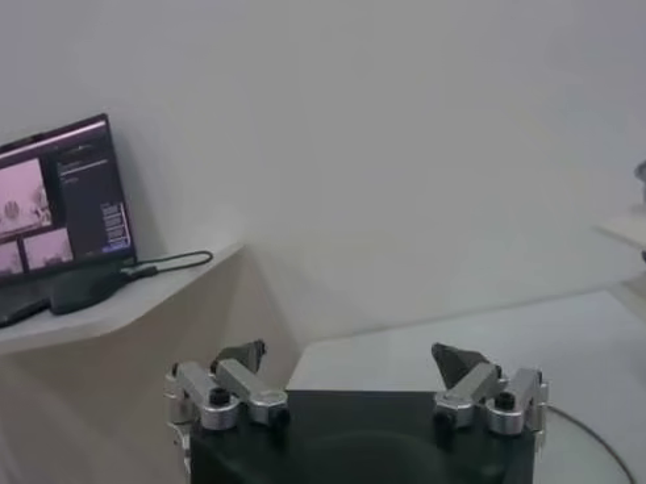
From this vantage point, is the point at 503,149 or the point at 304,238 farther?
the point at 304,238

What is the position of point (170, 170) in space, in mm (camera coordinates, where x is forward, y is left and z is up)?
(748, 262, 123)

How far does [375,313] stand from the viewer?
2.372 ft

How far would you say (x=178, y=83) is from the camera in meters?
0.713

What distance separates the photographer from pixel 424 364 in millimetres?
580

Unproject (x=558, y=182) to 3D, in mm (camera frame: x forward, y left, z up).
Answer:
(622, -345, 87)

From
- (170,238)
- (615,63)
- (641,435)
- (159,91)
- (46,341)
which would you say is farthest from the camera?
(170,238)

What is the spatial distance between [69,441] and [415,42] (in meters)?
1.027

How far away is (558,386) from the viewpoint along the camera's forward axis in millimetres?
463

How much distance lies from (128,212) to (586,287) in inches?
29.28

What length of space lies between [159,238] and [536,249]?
0.630 meters

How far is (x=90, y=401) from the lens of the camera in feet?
2.925

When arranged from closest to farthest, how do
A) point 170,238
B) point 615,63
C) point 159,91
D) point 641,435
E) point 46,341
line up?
point 641,435 < point 46,341 < point 615,63 < point 159,91 < point 170,238

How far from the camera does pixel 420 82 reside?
0.634 m

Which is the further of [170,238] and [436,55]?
[170,238]

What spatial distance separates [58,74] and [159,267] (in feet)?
1.385

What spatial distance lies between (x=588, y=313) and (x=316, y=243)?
1.349ft

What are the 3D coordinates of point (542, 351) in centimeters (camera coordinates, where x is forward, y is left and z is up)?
(52.7, -27.3, -13.6)

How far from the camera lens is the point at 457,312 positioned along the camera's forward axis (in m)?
0.691

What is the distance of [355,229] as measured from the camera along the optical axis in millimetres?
701

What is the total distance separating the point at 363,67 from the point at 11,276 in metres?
0.724

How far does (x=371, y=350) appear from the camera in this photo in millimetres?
662

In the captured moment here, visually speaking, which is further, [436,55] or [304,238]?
[304,238]
